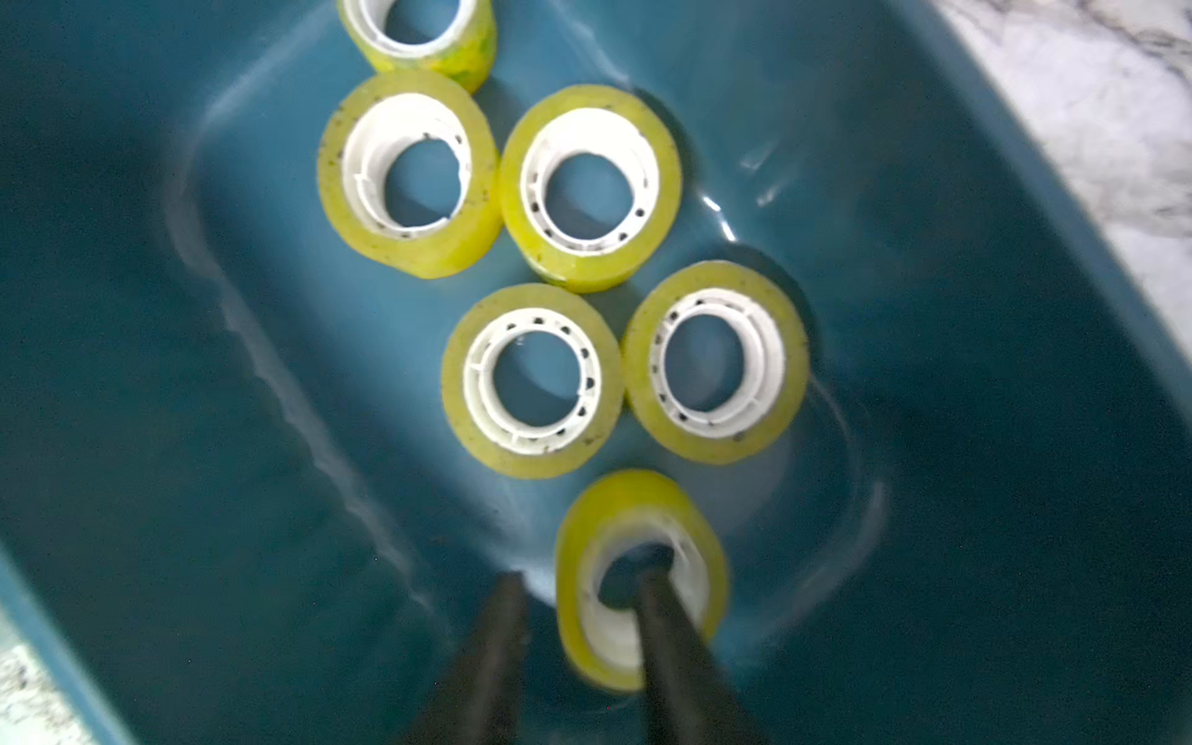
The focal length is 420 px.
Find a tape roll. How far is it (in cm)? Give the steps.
Position in the image: (593, 120)
Edge pixels: (523, 253), (655, 114)
Span in pixels = sqrt((655 - 523)**2 + (253 - 114)**2) = 192 px
Physical span ~ 4.9 cm
Distance = focal length * physical span / span in pixels = 420 * 4.9 / 192 = 10.7 cm
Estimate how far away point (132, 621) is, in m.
0.07
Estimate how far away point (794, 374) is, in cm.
11.1
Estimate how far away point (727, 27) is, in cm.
9.1
